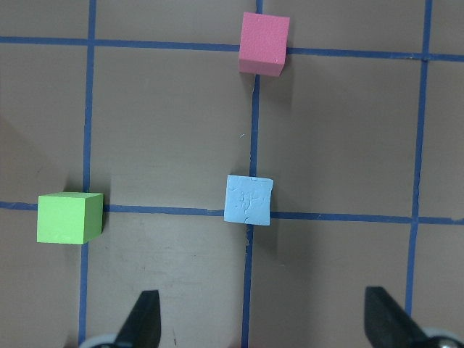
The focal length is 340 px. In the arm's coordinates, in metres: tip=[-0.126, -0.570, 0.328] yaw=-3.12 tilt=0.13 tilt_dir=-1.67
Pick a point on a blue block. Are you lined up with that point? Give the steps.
Blue block: pixel (247, 192)
Where the gripper would land: (242, 224)
Error right in the image ≈ 0.007 m
Error up in the image ≈ 0.041 m
Image right, in the arm's axes = (cos(yaw), sin(yaw)) = (cos(-3.12), sin(-3.12)) = (-1.000, -0.022)
Image up, in the arm's axes = (-sin(yaw), cos(yaw)) = (0.022, -1.000)
Move = error right × image right + error up × image up = 0.007 × (-1.000, -0.022) + 0.041 × (0.022, -1.000) = (-0.006, -0.041) m
New position = tip + move = (-0.126, -0.570) + (-0.006, -0.041) = (-0.132, -0.611) m
Distance to move = √((-0.006)² + (-0.041)²) = 0.041 m
Lined up (within 0.02 m)? 0.041 ≥ 0.02, so no
